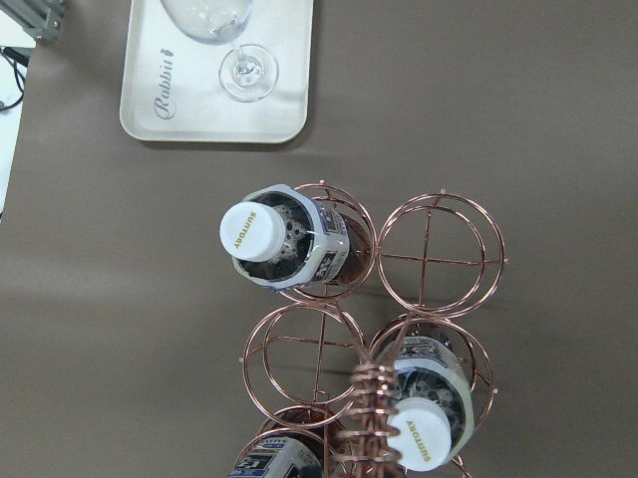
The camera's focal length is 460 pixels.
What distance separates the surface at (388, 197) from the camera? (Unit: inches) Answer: 20.1 inches
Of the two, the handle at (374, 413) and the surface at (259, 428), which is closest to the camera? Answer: the handle at (374, 413)
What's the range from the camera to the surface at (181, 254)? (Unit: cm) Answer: 52.2 centimeters
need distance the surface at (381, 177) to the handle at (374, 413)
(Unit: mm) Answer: 294 millimeters
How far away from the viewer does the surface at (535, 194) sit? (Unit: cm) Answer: 49.5 centimeters
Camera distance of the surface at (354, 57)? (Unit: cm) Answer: 53.4 centimeters
